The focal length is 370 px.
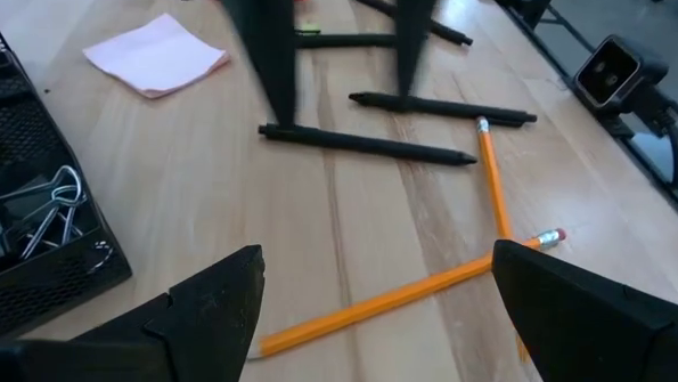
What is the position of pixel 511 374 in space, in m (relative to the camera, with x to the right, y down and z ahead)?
(0.076, 0.081, 0.160)

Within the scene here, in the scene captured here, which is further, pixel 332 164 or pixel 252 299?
pixel 332 164

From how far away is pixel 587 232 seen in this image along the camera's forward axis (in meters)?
0.22

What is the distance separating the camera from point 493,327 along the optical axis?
0.569 feet

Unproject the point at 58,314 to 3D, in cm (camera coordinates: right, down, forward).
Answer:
(-11.7, 5.1, 15.4)

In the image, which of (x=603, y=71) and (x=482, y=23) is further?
(x=482, y=23)

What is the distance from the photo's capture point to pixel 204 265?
0.579ft

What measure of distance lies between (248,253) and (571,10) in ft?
10.75

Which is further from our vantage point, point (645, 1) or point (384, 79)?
point (645, 1)

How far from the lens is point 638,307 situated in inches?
2.53

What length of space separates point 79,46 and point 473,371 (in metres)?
0.34

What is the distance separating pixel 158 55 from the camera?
10.92 inches

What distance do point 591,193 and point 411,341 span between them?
0.17 meters

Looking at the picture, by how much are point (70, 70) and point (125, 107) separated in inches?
2.41

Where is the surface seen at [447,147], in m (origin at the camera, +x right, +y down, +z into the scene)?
(0.074, -0.030, 0.253)

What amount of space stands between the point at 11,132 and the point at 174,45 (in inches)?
5.38

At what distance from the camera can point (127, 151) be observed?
0.710 ft

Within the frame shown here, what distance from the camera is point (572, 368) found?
0.246 feet

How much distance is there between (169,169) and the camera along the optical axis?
8.32 inches

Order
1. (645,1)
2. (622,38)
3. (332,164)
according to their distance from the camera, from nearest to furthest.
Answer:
(332,164) → (622,38) → (645,1)

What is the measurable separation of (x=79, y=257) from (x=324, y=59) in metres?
0.23

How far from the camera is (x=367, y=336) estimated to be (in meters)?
0.16

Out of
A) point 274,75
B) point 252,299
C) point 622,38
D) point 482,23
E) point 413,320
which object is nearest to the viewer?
point 252,299
